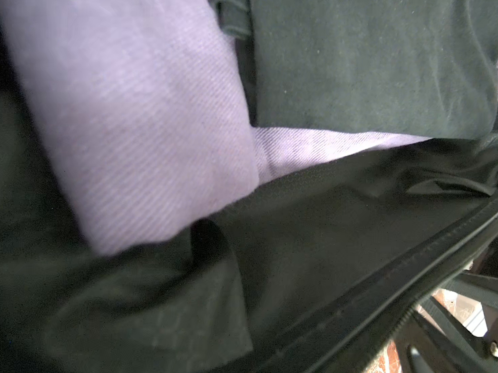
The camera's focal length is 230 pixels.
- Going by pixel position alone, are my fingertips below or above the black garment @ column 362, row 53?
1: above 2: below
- 2
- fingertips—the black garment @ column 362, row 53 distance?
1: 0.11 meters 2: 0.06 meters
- 1
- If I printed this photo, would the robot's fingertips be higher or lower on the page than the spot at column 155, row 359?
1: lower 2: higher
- 2
